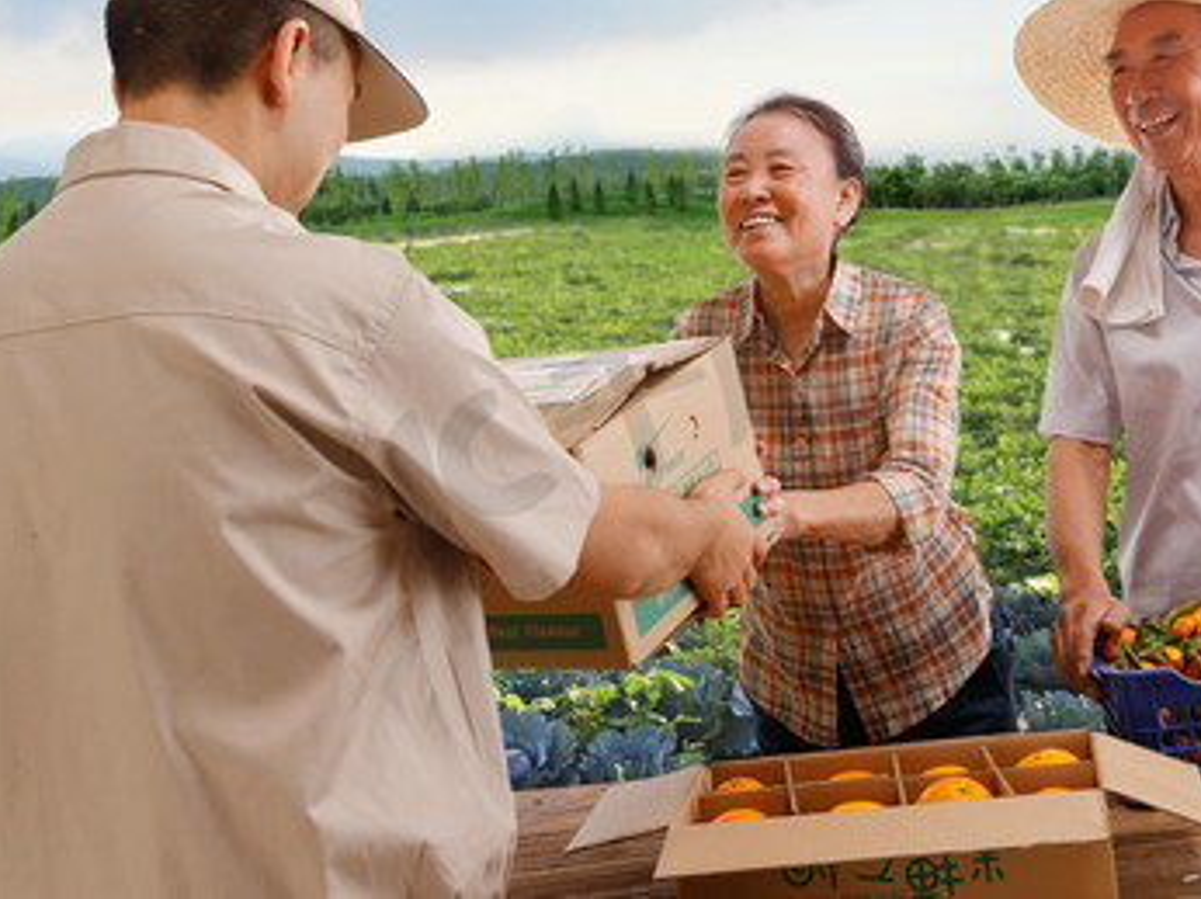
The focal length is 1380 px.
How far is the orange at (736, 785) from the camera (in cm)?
143.5
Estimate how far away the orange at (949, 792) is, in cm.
131.0
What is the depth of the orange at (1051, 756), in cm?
137.9
